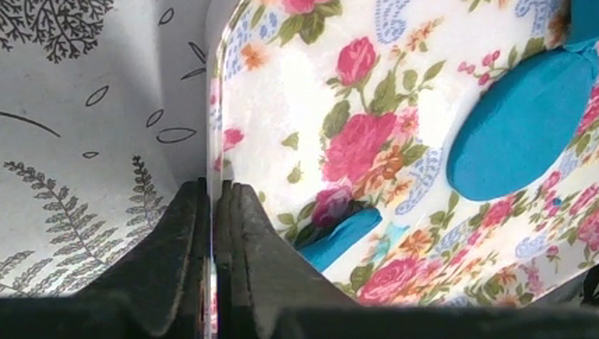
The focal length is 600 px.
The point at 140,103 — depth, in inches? 4.9 inches.
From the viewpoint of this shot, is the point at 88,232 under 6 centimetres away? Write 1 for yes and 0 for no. 0
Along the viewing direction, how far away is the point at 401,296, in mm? 255 millimetres.
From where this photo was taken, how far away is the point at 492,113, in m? 0.195 metres.
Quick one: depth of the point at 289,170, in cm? 16.3 centimetres.
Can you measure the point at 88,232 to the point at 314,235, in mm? 74 millimetres.
